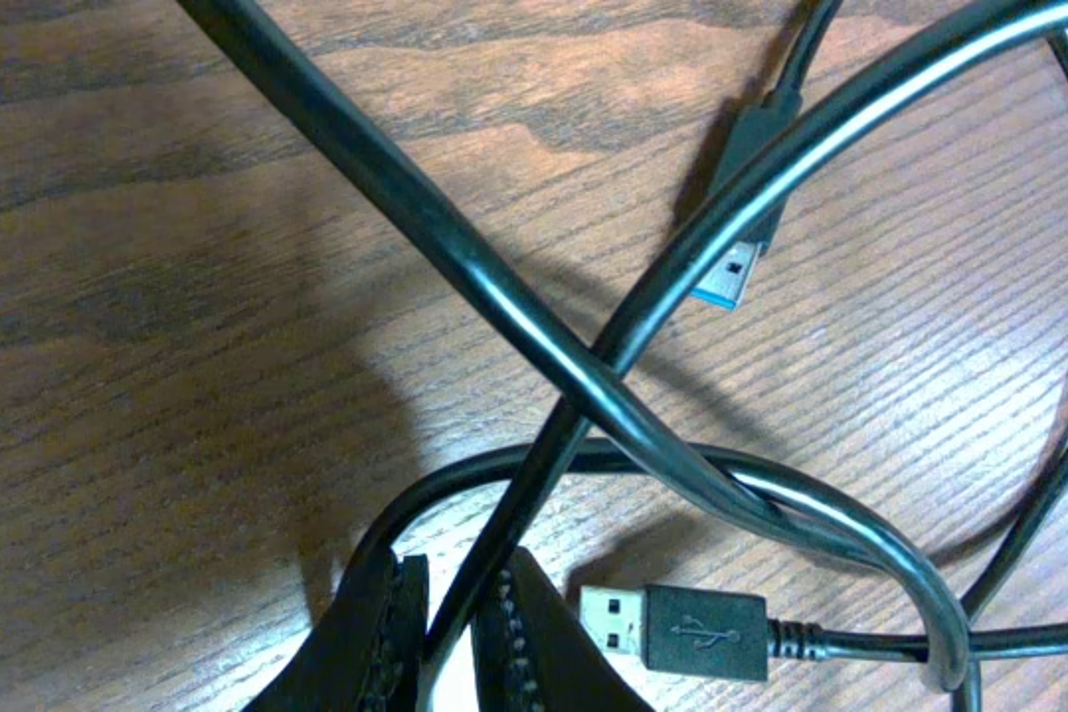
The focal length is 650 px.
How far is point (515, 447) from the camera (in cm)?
10.9
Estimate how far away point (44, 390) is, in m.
0.094
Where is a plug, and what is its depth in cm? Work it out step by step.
Location: (695, 631)
Opposite edges: (671, 671), (679, 588)
Apparent size = √((679 − 671)² + (671 − 588)²) = 83 px
Real size ≈ 1.6 cm
Depth = focal length × real size / apparent size = 650 × 1.6 / 83 = 12.5 cm
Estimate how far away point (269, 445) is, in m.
0.104
